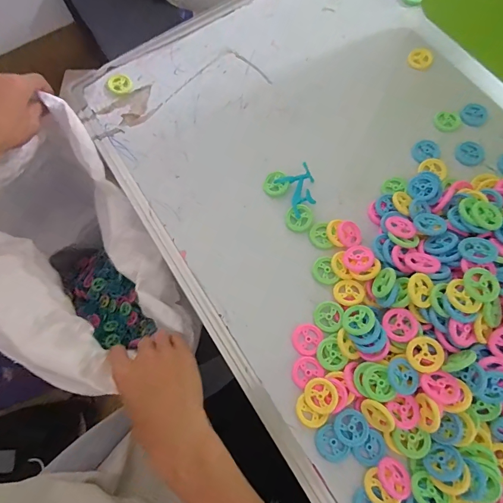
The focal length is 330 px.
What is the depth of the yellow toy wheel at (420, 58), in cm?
42.8
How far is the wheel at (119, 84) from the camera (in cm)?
43.7
